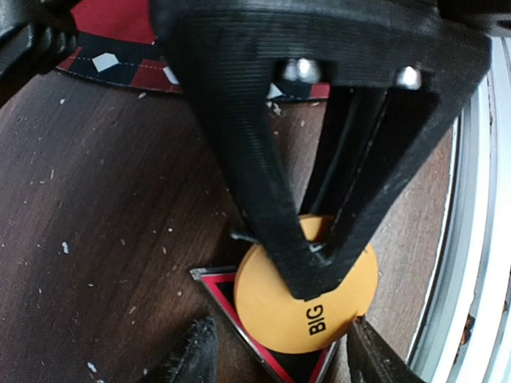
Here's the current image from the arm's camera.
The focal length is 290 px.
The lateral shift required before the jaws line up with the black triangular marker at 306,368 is 1 centimeter right.
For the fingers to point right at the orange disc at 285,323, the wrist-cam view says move up.
